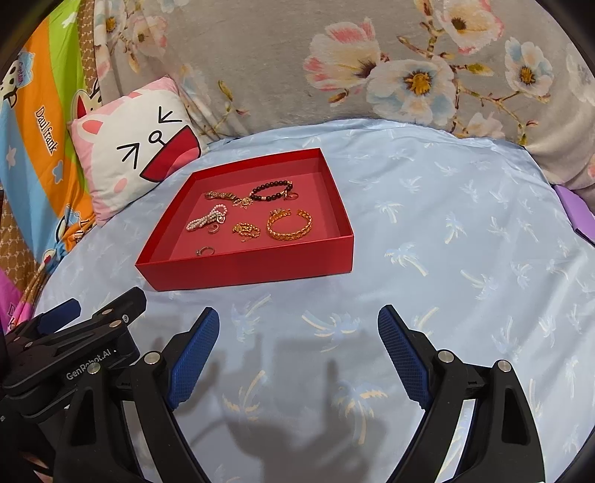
Q1. quick q: the shallow red box seen at (x=245, y=273) farther from cam than pixel (x=200, y=345)? True or false?
A1. True.

Q2. So how far is the shallow red box seen at (x=245, y=273) from the grey floral blanket seen at (x=335, y=66), in cm?
A2. 48.4 cm.

Q3. Which is nearer to the camera, would you say: the grey floral blanket seen at (x=335, y=66) or pixel (x=251, y=315)?
A3. Pixel (x=251, y=315).

Q4. I need to know which of pixel (x=116, y=155) and pixel (x=412, y=364) is farther from the camera.
A4. Pixel (x=116, y=155).

Q5. Which of pixel (x=312, y=266) and pixel (x=302, y=349) is the camera farther from?
A5. Pixel (x=312, y=266).

Q6. depth from camera for pixel (x=452, y=323)
Measure in cm.
A6. 17.4 cm.

